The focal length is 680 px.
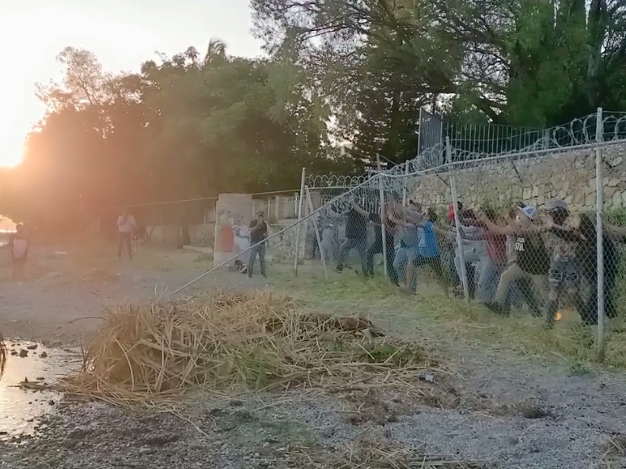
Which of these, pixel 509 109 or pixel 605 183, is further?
pixel 509 109

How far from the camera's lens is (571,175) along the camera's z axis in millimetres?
11906

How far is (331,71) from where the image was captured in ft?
61.0

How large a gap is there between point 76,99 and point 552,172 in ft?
90.9

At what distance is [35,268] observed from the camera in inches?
709

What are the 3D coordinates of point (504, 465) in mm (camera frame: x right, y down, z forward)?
(1136, 1374, 4093)

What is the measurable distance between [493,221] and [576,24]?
7891mm

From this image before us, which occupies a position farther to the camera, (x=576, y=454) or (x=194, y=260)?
(x=194, y=260)

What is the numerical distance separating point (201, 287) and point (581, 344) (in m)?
6.57

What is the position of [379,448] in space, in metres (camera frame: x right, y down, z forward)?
(0.41, 1.33, 4.23)

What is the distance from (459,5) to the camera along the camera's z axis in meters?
15.9

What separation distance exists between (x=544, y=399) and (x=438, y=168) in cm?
514

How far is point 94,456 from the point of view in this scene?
414 centimetres

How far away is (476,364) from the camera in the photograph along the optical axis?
668cm

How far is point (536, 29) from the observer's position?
1442 cm

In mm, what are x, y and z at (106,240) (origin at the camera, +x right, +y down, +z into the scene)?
(-9255, 249, 29936)

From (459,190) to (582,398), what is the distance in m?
8.50

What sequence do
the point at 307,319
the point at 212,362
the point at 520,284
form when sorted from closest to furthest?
the point at 212,362 < the point at 307,319 < the point at 520,284

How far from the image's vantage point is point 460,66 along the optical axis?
17.2 m

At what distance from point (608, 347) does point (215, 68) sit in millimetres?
23599

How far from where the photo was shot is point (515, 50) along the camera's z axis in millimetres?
15905

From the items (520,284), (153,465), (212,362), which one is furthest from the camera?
(520,284)

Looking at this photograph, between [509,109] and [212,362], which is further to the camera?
[509,109]
